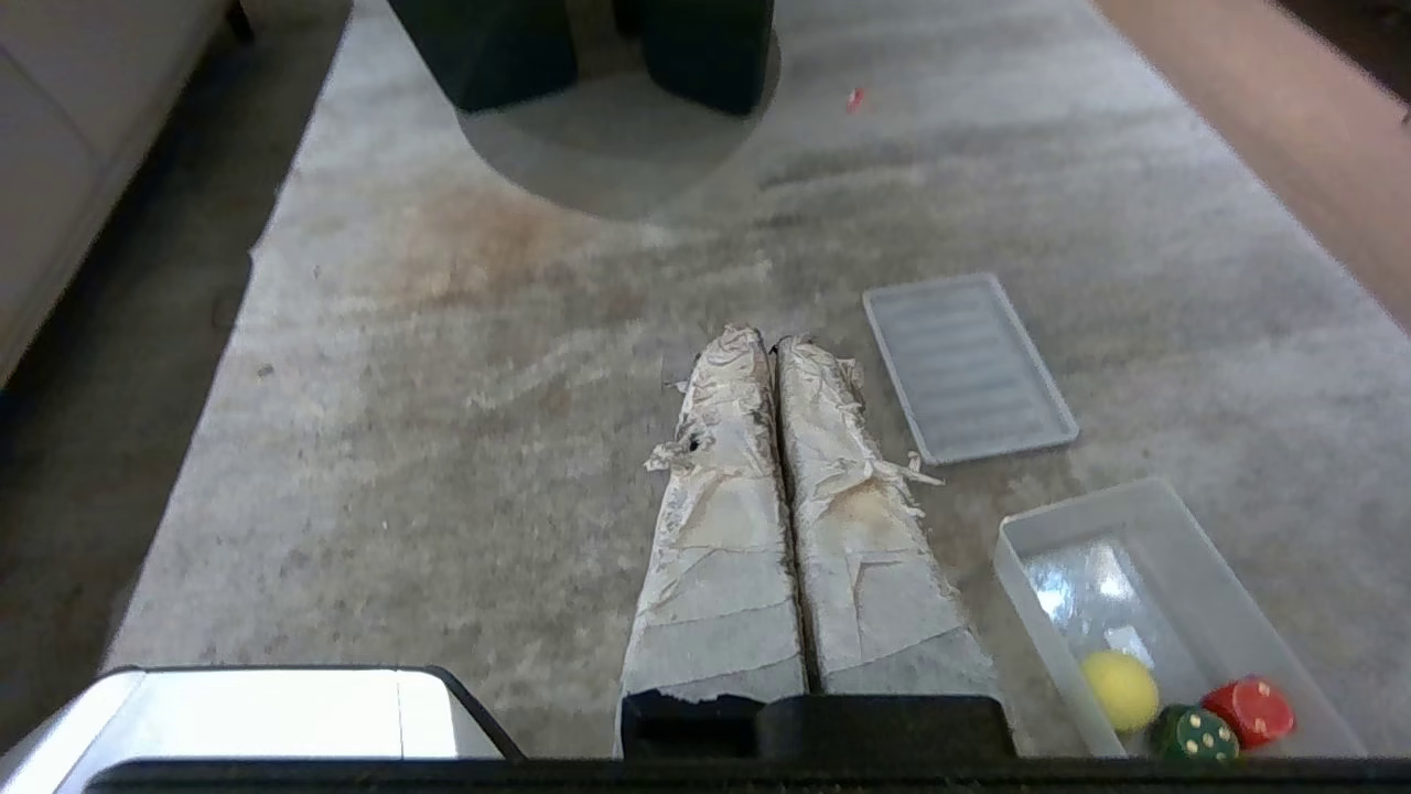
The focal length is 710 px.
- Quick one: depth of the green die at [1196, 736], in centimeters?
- I'd estimate 58.3 cm.
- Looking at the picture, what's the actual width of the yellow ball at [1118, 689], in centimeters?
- That'd be about 5.4 cm.
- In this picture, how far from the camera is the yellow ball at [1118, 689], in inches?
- Close to 23.8 in.
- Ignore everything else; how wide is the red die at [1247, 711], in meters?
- That'd be about 0.053 m.
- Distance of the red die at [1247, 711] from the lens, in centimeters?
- About 59.0 cm from the camera.
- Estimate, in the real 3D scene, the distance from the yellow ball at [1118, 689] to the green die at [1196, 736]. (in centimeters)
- Around 6.5 cm, point to point.
